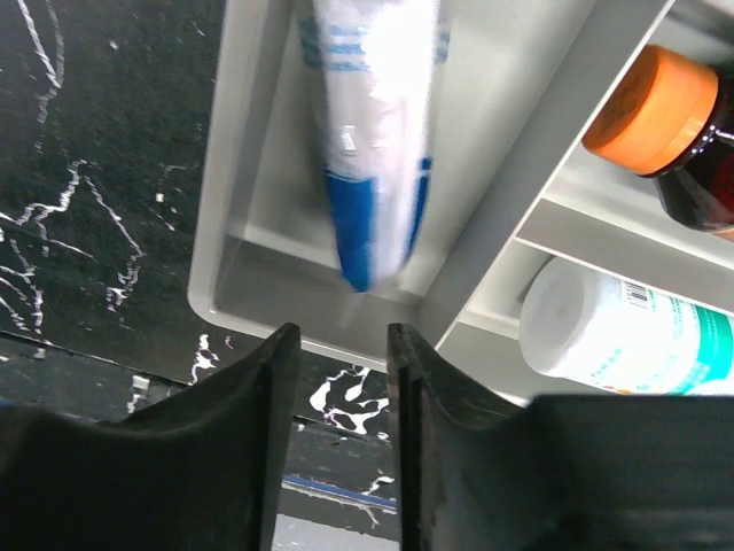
What's the spatial distance between the surface at (123,82) and the surface at (635,140)?
Answer: Approximately 15.2 cm
Depth-wise, the surface at (625,305) or the surface at (383,377): which comes first?
Answer: The surface at (625,305)
How far back from the lens is the surface at (524,87)?
Answer: Approximately 13.6 cm
Find the depth of the surface at (123,82).
Answer: Approximately 14.4 cm
Work out how far the surface at (207,169) is from the camera's viewpoint.
Answer: Approximately 12.4 cm
Which is farther from the spot the photo was taken from, the surface at (635,140) or the surface at (44,21)?
Answer: The surface at (44,21)
I'm wondering how far the surface at (207,169) is from the surface at (524,87).
Answer: Approximately 9.7 cm
